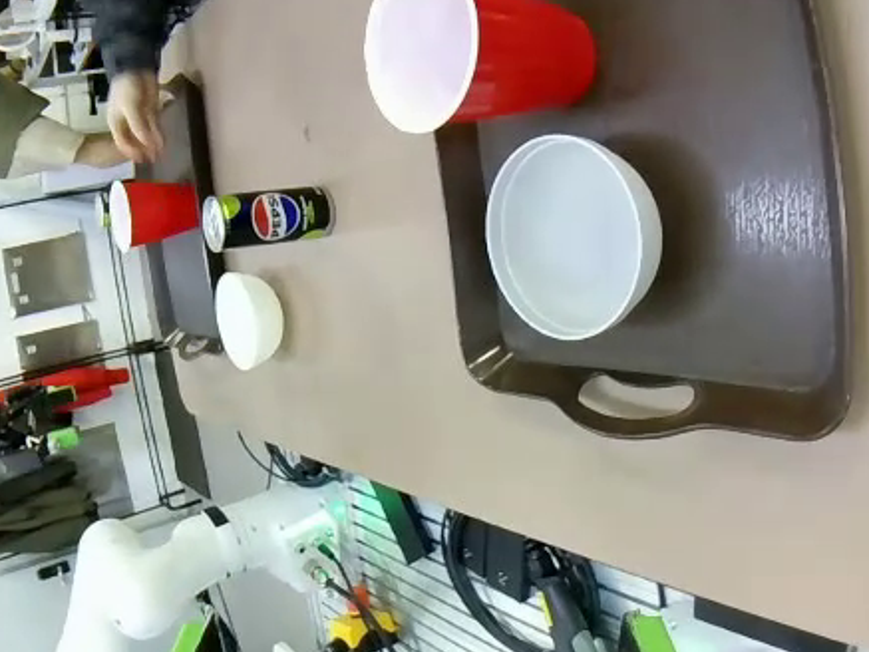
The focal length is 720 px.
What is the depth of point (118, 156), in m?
3.197
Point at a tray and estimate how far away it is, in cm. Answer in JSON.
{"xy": [708, 98], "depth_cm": 33.2}
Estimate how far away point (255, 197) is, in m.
0.621
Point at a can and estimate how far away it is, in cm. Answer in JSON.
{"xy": [245, 219], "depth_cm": 61.2}
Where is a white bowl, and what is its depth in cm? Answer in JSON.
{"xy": [571, 217], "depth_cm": 41.5}
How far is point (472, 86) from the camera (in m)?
0.321
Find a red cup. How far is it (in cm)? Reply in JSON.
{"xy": [438, 18], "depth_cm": 34.8}
